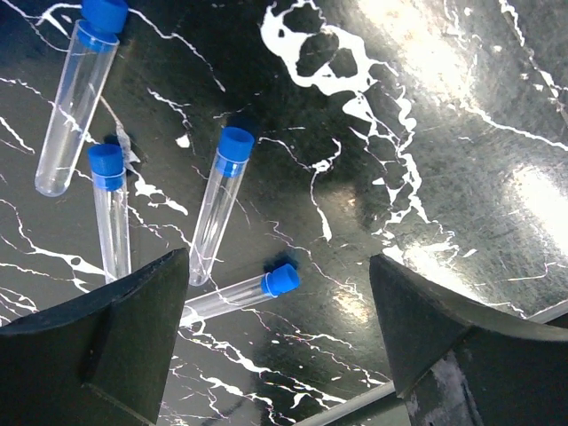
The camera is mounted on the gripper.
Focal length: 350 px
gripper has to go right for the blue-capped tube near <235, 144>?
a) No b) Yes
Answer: a) No
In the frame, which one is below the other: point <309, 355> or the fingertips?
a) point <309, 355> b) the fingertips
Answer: a) point <309, 355>
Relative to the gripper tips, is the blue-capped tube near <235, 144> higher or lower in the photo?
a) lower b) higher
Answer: b) higher
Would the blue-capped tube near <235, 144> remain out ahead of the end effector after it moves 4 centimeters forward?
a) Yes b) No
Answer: b) No
